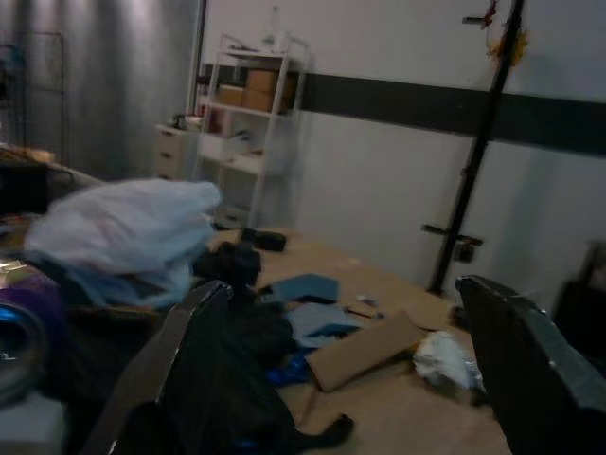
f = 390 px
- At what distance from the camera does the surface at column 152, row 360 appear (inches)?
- 2.7 in
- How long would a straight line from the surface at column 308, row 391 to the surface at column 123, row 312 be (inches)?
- 6.8 in
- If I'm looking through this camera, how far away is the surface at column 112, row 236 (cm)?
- 33.6 cm
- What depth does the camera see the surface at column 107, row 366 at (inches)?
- 9.1 in
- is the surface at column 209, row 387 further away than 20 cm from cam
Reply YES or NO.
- NO
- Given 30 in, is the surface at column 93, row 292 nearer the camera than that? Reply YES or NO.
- YES
